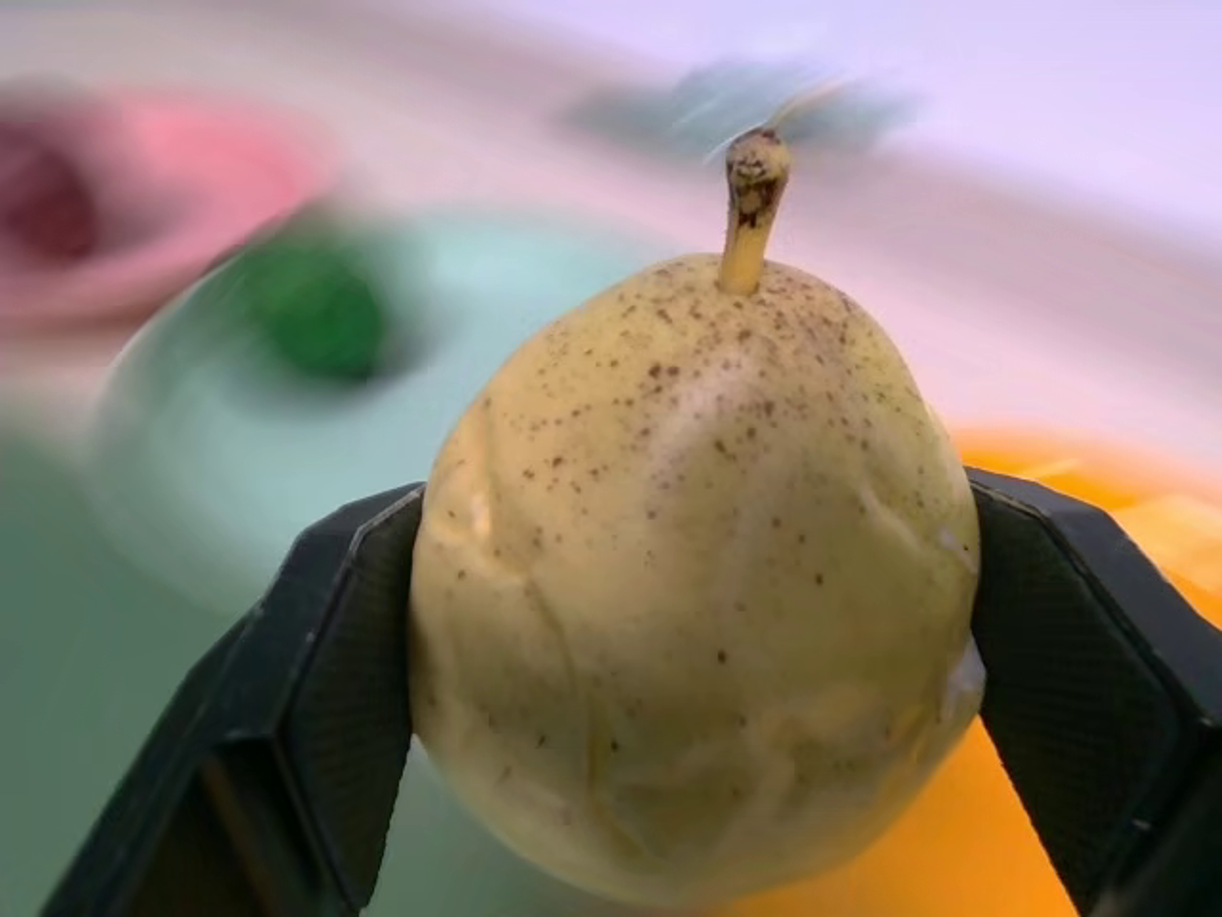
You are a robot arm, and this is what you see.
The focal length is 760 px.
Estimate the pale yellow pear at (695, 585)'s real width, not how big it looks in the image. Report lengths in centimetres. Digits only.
6.4
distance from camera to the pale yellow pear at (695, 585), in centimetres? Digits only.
6.6
